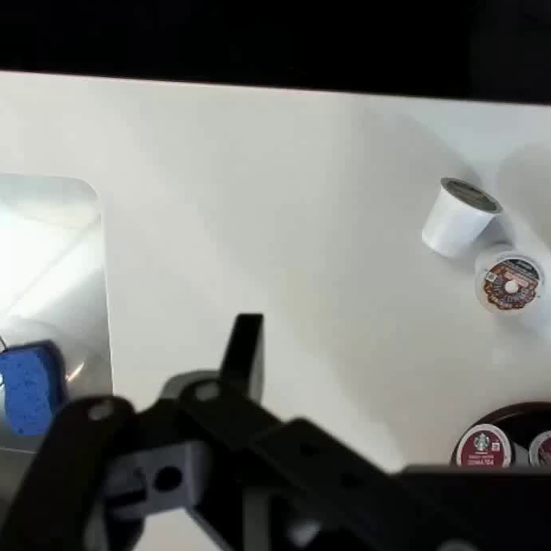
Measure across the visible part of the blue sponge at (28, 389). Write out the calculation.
Actual span ≈ 8.4 cm
Edges: (4, 396), (65, 380)
Span in the image = √((65 − 4)² + (396 − 380)²) = 63 px
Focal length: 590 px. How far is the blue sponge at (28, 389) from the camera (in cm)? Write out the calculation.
Depth = focal length × actual span / span in the image = 590 × 8.4 / 63 = 78.7 cm
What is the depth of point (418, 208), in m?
0.47
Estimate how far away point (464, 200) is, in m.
0.42
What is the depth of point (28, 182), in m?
0.71
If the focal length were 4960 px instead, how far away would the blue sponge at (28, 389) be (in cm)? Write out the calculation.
Depth = focal length × actual span / span in the image = 4960 × 8.4 / 63 = 661.3 cm
